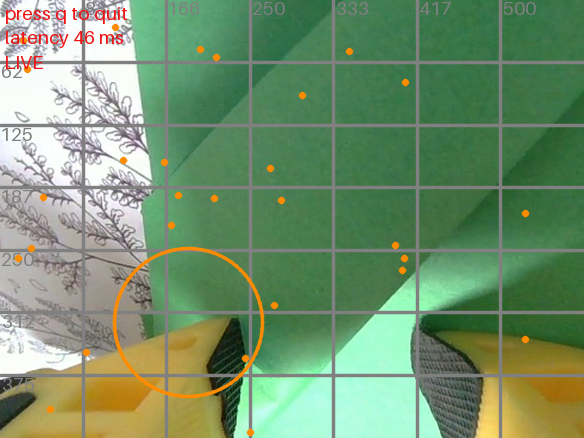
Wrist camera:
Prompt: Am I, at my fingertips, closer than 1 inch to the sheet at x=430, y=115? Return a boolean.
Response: False

